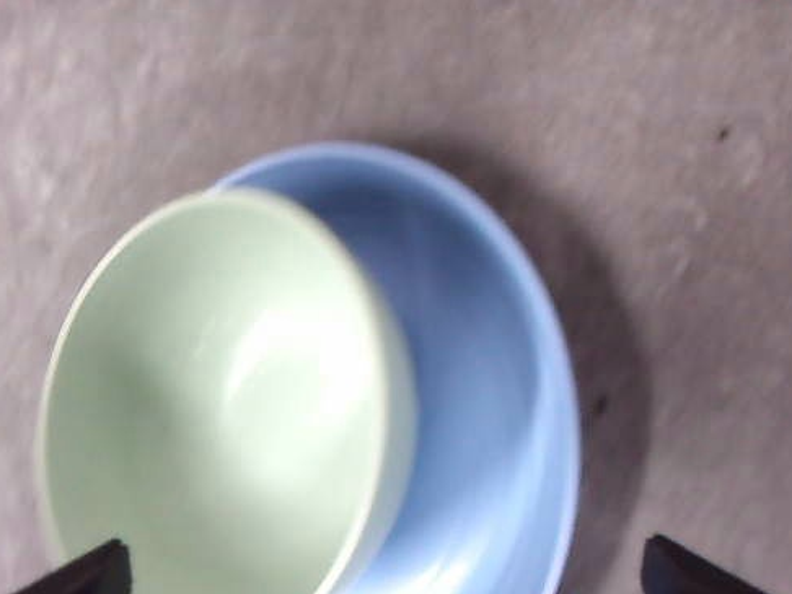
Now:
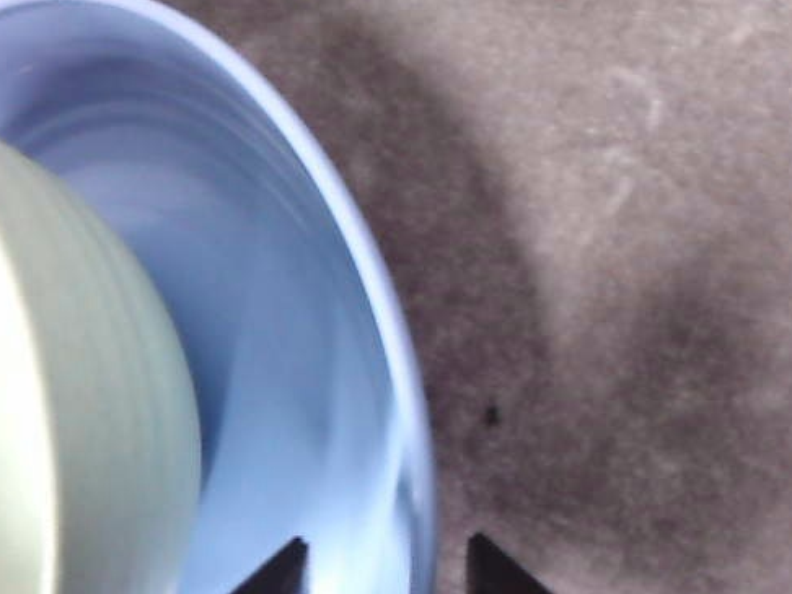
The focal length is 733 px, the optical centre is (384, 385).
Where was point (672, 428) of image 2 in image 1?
[717, 399]
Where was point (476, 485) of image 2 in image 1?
[592, 447]
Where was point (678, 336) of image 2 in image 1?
[719, 345]
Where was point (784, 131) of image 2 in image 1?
[774, 232]
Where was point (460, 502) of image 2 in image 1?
[581, 456]
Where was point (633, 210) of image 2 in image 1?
[689, 275]
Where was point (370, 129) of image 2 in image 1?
[522, 231]
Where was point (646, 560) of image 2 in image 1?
[704, 481]
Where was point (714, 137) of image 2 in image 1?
[735, 235]
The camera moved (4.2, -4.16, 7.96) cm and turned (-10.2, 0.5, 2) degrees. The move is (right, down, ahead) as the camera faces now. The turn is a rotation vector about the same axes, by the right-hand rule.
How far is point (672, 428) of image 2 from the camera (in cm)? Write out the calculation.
Match in image 1: (717, 399)
Lens distortion: small
With the camera's turn undone = (717, 399) rotated by (10.2, -0.5, -2) degrees = (712, 256)
Disparity in y = 256 - 428 = -172 px
Pixels from centre = 256 - 385 = -129 px
Depth = (focal length * move down - pixels from centre * move ahead) / disparity = (733 * (-4.16) - (-129) * 7.96) / (-172) = (-3049.28 - (-1026.84)) / (-172) = -2022.44 / (-172) = 11.8 cm
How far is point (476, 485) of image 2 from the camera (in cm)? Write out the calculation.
Match in image 1: (592, 447)
Lens distortion: small
With the camera's turn undone = (592, 447) rotated by (10.2, -0.5, -2) degrees = (585, 309)
Disparity in y = 309 - 485 = -176 px
Pixels from centre = 309 - 385 = -76 px
Depth = (focal length * move down - pixels from centre * move ahead) / disparity = (733 * (-4.16) - (-76) * 7.96) / (-176) = (-3049.28 - (-604.96)) / (-176) = -2444.32 / (-176) = 13.9 cm
